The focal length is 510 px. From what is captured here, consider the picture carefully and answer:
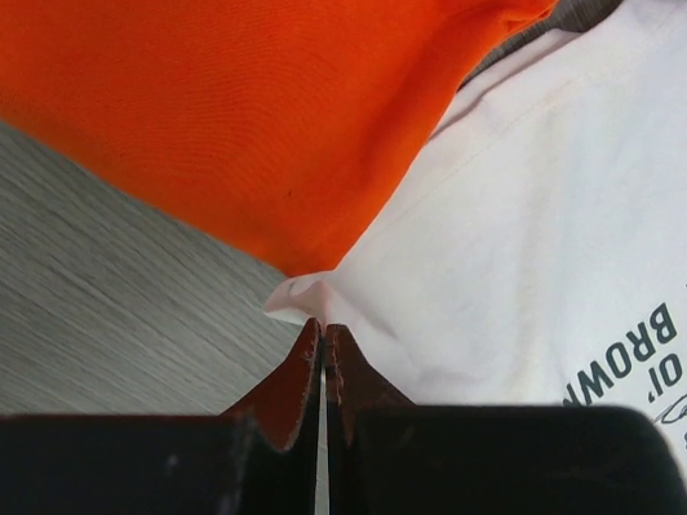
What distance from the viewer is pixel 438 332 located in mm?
262

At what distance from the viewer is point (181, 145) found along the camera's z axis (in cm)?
14.4

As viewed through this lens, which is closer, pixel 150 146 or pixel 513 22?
pixel 150 146

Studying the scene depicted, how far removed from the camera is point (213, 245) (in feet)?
0.686

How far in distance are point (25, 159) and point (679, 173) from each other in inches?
12.13

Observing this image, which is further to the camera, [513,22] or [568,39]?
[568,39]

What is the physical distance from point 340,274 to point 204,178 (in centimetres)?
9.8

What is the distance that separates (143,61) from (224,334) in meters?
0.125

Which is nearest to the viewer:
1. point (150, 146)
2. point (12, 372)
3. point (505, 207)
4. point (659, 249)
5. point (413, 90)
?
point (150, 146)

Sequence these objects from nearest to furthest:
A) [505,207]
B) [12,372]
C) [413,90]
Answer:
1. [413,90]
2. [12,372]
3. [505,207]

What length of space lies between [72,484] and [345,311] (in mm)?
216

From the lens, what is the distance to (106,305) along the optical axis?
0.203m

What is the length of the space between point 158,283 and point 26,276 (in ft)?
0.157

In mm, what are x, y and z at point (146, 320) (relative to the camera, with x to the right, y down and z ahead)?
(-82, 27, 210)

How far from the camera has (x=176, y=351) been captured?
219 mm

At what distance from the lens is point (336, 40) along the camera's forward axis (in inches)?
5.80

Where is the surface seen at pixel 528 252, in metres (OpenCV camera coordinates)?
(0.094, -0.003, 0.257)

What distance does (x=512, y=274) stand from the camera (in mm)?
259

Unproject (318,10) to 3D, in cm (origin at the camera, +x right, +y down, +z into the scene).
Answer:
(-0.7, -6.8, 14.2)

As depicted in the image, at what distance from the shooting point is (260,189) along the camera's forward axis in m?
0.157

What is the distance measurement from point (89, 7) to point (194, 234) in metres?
0.096

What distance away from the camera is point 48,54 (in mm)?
125

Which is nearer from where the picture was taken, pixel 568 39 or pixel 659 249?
pixel 568 39
